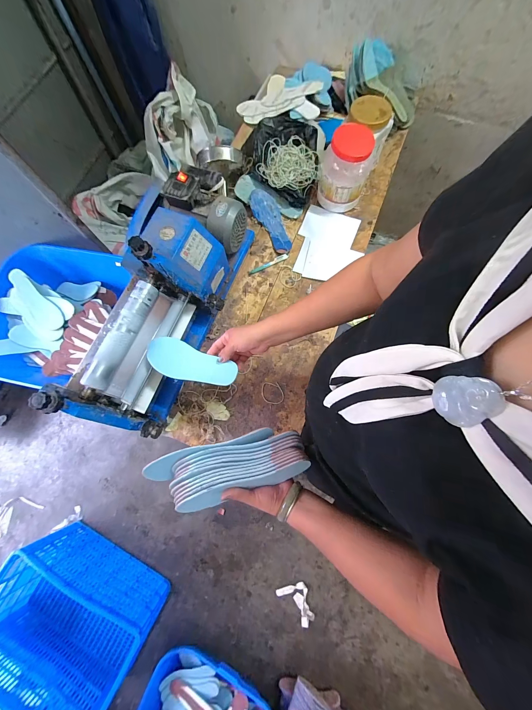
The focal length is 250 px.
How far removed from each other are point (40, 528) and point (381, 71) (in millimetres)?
2405

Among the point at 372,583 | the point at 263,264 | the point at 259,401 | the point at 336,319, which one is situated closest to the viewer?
the point at 372,583

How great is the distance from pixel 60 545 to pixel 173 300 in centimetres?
122.4

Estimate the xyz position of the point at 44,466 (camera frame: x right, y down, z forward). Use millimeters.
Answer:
(-1168, 586, 1325)

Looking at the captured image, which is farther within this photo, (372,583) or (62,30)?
(62,30)

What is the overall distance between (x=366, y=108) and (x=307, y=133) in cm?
18.9

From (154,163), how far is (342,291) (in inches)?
42.76

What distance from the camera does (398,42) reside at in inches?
34.59

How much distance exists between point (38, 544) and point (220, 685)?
3.044 ft

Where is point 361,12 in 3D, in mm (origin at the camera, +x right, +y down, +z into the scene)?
(326, -1173, 875)

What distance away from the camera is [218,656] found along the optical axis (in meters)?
1.086

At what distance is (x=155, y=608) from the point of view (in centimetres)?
100.4

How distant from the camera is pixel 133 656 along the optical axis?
110.4 cm

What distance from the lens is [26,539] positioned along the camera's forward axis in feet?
4.033

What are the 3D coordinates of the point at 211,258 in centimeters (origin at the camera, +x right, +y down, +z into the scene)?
(-13.9, -25.0, 65.3)

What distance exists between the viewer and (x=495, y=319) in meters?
0.155

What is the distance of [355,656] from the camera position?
107.4cm

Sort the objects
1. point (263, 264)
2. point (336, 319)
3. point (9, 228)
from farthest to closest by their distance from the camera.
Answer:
1. point (9, 228)
2. point (263, 264)
3. point (336, 319)

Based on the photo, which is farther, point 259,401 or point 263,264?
point 263,264

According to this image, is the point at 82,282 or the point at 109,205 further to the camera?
the point at 109,205

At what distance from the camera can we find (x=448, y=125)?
1.014 m

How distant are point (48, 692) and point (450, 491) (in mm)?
1681

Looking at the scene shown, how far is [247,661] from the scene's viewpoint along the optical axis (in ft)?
3.489
